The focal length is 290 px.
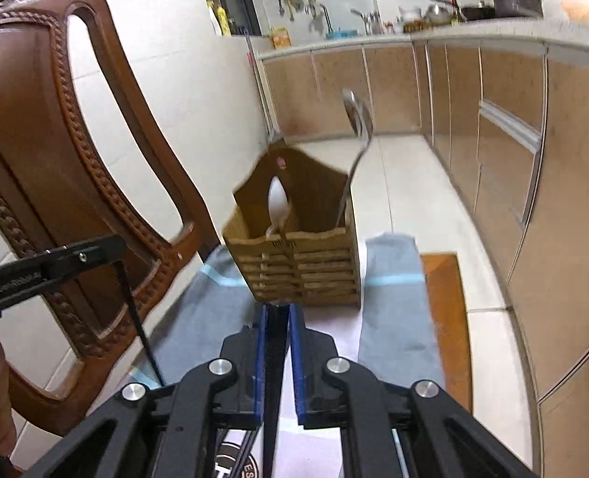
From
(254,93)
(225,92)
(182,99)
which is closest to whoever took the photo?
(182,99)

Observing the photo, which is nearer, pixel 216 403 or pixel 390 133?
pixel 216 403

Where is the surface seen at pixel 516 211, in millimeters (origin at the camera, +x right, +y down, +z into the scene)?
(629, -78, 632)

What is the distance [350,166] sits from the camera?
1727 mm

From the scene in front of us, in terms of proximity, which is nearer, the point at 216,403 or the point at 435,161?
the point at 216,403

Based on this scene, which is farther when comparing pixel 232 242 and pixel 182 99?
pixel 182 99

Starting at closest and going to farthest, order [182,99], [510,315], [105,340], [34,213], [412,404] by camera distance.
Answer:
[412,404] → [34,213] → [105,340] → [510,315] → [182,99]

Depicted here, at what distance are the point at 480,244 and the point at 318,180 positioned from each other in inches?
37.71

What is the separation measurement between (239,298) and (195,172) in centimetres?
89.1

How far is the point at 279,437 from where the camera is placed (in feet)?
0.78

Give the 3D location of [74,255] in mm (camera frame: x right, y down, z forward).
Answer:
(-131, 10, 135)

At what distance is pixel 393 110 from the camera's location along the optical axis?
192.2cm

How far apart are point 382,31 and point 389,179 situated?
4.045ft

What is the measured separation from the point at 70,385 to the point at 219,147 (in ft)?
4.26

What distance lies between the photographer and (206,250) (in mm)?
467

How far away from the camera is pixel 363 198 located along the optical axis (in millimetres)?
1400

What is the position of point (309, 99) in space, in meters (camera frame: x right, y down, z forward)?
(0.122, -1.066, 2.021)

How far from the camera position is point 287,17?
2001mm

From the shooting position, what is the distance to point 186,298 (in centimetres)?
41.8

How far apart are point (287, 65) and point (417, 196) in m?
1.38

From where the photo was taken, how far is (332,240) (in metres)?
0.29

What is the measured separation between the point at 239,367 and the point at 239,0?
8.741 ft

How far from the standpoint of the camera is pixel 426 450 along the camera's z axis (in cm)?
4.7
